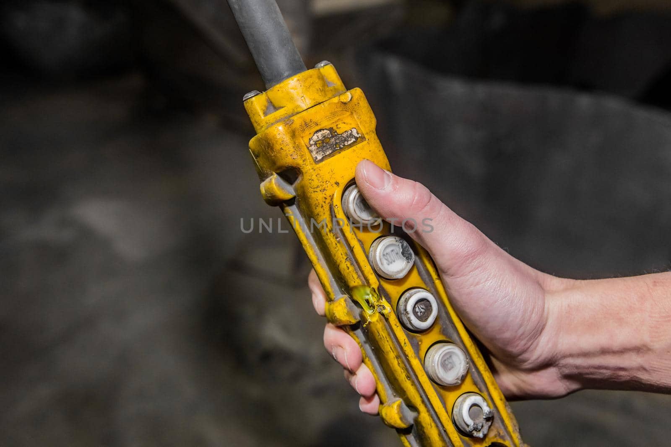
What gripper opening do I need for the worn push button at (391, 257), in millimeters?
23 millimeters.

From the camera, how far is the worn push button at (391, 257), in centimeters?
33.3 centimeters.

